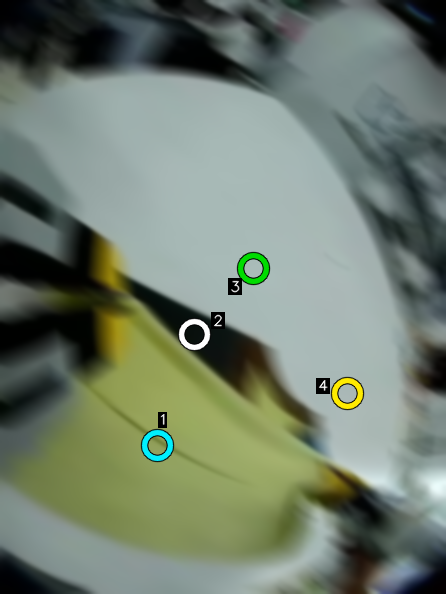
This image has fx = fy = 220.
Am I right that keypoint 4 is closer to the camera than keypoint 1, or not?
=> No
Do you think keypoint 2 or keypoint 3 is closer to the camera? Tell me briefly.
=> For keypoint 2 versus keypoint 3, closer to the camera is keypoint 2.
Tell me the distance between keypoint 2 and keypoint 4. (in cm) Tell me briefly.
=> Measured in 3D, the distance from keypoint 2 to keypoint 4 is 28.1 cm.
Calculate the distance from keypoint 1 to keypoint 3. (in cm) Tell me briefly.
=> The 3D distance between keypoint 1 and keypoint 3 comes to 17.2 cm.
